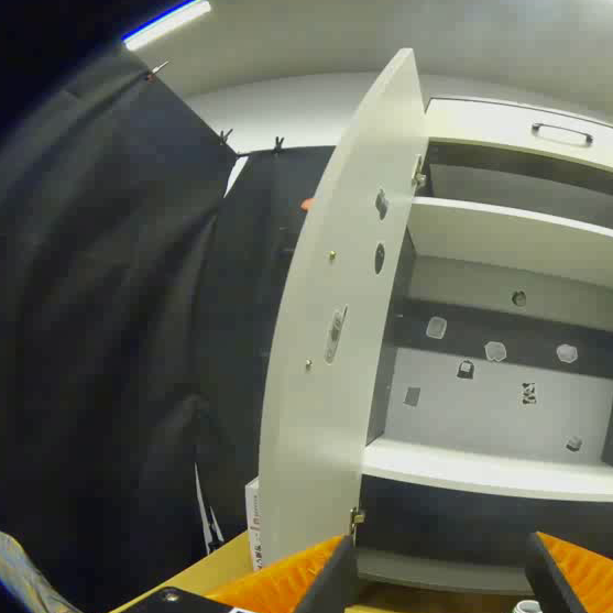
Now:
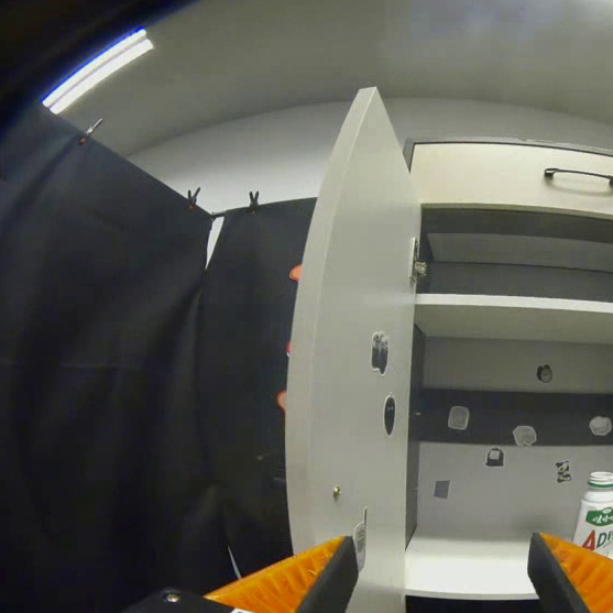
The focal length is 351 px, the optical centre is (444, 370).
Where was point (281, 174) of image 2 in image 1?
[306, 125]
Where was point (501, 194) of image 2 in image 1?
[496, 136]
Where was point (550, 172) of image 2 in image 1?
[537, 125]
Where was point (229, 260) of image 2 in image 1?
[246, 191]
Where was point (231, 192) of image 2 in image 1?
[259, 136]
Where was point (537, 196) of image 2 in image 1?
[525, 141]
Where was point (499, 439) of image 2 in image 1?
[471, 352]
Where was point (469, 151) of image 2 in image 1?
[475, 106]
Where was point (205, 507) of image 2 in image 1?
[182, 414]
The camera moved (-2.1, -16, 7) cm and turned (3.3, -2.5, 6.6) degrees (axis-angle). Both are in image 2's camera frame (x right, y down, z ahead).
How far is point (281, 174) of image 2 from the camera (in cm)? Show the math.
Same point in image 1: (306, 125)
Lens distortion: too large to triangulate
Depth ≈ 94.8 cm
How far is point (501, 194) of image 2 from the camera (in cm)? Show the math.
Same point in image 1: (496, 136)
Lens distortion: too large to triangulate
Depth ≈ 42.6 cm
